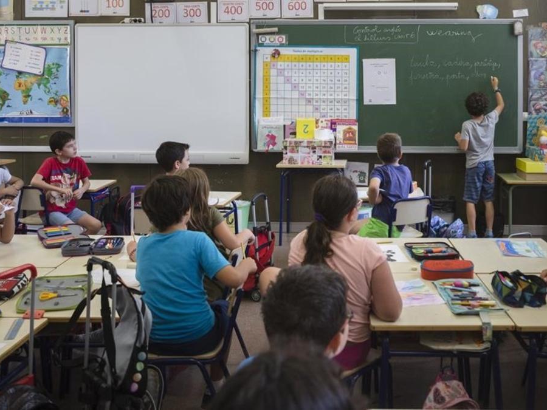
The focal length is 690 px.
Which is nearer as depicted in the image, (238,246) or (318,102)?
(238,246)

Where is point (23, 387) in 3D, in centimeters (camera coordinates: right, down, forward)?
(-73, 53, 202)

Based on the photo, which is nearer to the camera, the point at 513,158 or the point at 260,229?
the point at 260,229

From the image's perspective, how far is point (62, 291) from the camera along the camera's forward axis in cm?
271

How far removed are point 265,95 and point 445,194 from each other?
6.42 ft

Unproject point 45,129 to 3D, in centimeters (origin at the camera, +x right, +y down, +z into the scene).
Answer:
(-222, -74, 677)

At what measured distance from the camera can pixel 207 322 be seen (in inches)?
103

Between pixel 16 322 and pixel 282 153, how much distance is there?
4.37m

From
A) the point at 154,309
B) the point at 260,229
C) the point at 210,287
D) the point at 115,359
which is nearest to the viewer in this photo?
the point at 115,359

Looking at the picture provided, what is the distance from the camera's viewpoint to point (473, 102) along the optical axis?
600 cm

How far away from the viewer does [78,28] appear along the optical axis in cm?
657

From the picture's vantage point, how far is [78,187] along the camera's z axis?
17.4 feet

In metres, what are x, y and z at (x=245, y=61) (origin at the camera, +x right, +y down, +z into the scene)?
(-0.26, -1.35, 6.46)

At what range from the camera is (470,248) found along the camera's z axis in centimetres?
331

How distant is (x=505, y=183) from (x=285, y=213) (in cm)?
209

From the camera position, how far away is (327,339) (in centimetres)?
154

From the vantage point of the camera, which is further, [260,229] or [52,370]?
[260,229]

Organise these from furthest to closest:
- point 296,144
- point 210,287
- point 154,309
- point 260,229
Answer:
point 296,144
point 260,229
point 210,287
point 154,309

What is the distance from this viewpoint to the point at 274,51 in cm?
642

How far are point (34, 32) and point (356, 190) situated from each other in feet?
16.9

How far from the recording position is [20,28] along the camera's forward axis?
6.67 m

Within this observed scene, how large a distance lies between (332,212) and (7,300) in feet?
4.21

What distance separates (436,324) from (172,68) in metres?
4.85
